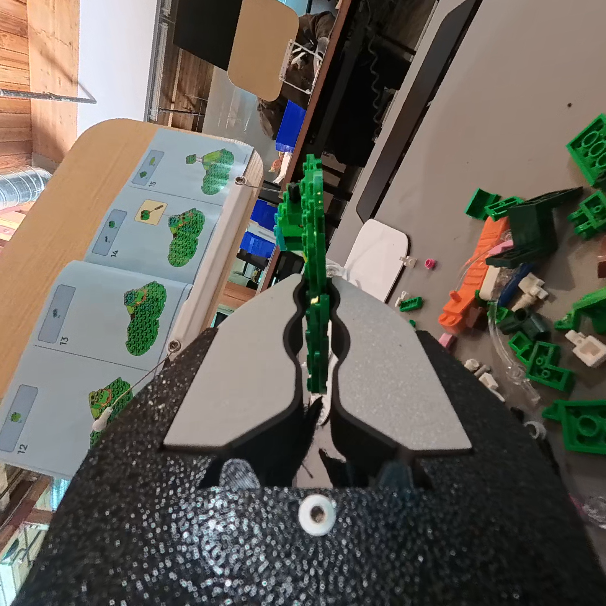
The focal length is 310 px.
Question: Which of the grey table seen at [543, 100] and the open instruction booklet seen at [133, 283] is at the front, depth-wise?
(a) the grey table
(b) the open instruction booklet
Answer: a

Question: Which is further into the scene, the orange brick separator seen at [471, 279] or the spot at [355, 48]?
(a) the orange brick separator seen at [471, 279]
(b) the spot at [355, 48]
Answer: b

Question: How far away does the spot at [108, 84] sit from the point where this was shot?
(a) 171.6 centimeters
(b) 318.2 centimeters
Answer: b

